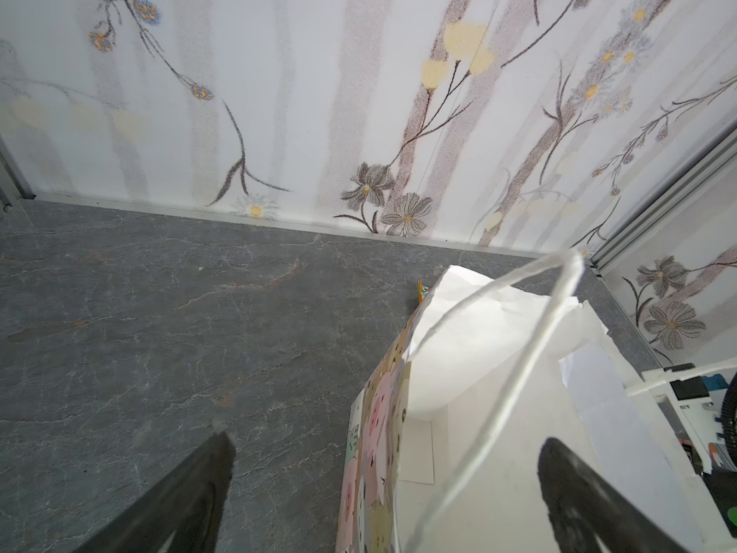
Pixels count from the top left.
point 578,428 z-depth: 21.2cm
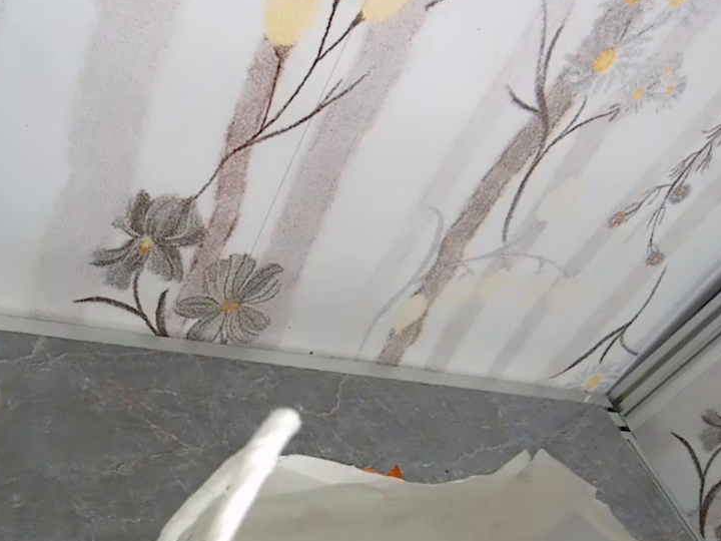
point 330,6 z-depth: 52.0cm
